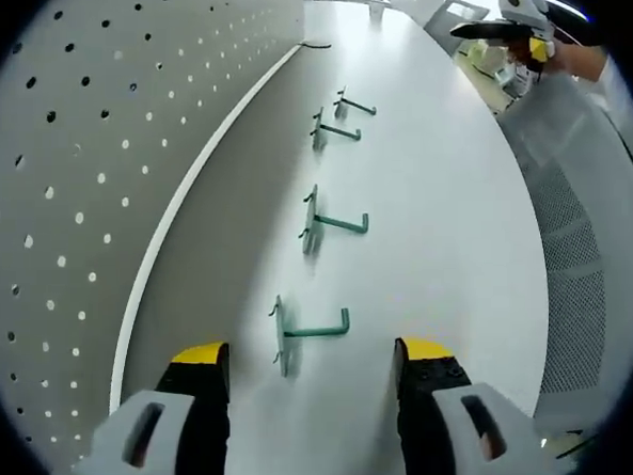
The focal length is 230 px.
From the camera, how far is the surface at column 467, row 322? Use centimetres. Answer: 12.4 centimetres, roughly.
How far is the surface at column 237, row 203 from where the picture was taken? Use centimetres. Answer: Maybe 16.1 centimetres.
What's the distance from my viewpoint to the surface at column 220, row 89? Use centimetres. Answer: 16.5 centimetres or so.
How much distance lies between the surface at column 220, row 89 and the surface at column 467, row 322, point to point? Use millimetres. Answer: Roughly 282 millimetres.
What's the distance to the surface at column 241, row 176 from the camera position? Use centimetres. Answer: Roughly 17.2 centimetres from the viewpoint.
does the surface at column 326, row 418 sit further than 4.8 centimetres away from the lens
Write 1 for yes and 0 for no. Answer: 1
